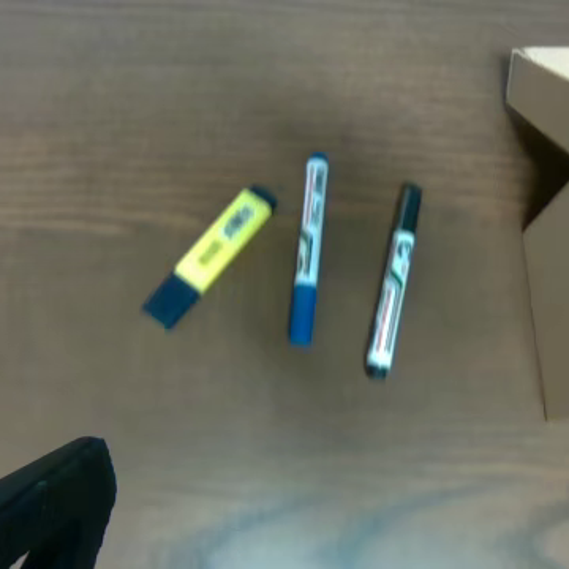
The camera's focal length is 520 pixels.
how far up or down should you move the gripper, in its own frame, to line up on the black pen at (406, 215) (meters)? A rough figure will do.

0.04 m down

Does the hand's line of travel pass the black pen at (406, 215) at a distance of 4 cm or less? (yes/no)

no

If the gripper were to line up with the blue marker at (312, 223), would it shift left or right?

left

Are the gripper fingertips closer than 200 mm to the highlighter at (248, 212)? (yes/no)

no

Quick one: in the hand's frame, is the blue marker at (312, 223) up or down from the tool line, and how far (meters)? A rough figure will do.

0.05 m down

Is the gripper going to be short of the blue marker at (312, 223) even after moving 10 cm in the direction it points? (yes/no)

yes

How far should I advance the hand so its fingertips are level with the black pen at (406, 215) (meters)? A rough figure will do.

0.27 m

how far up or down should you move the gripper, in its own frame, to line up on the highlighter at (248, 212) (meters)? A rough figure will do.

0.04 m down

